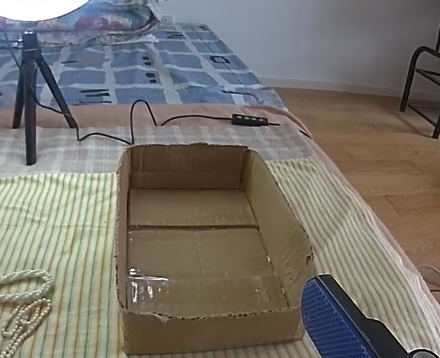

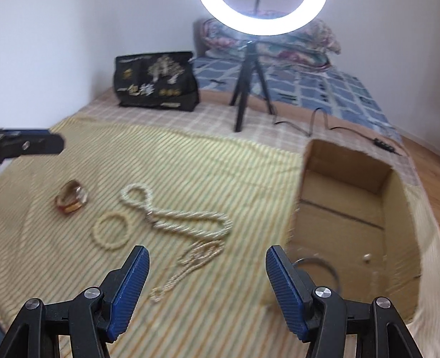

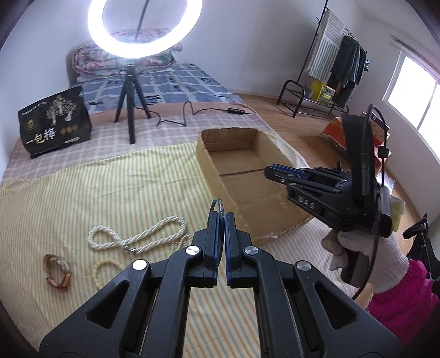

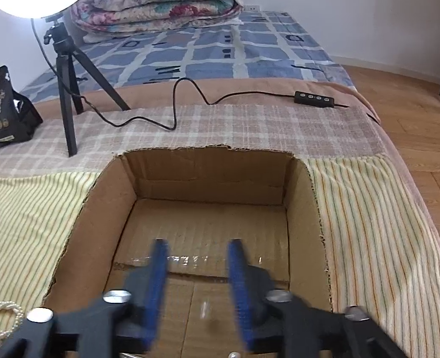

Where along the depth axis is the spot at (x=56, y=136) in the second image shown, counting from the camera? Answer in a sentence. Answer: It's about 14.4 cm away.
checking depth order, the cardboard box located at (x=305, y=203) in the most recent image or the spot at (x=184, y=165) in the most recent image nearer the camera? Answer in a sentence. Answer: The cardboard box located at (x=305, y=203) in the most recent image is closer.
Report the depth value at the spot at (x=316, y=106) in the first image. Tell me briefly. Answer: Estimated at 181.6 cm.
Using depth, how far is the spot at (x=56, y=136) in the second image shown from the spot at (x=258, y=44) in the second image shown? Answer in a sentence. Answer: It's about 114.5 cm.
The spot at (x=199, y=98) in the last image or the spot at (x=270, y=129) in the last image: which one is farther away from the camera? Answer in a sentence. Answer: I'd go with the spot at (x=199, y=98) in the last image.
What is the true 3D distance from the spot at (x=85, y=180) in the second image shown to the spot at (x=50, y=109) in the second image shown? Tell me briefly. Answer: Just about 33.4 cm.
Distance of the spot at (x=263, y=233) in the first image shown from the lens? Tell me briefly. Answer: About 44.8 cm.
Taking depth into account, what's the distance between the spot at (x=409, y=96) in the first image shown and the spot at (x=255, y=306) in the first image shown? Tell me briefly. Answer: 211.4 cm or so.
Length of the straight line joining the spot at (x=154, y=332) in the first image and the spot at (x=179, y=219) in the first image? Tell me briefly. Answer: Somewhere around 18.7 cm.
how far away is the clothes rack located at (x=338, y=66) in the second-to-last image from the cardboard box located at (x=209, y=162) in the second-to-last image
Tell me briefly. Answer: Around 231.0 cm.
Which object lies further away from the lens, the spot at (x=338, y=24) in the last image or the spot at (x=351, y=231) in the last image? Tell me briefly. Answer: The spot at (x=338, y=24) in the last image.
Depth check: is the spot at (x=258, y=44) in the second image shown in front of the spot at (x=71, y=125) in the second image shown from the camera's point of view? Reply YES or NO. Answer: NO.
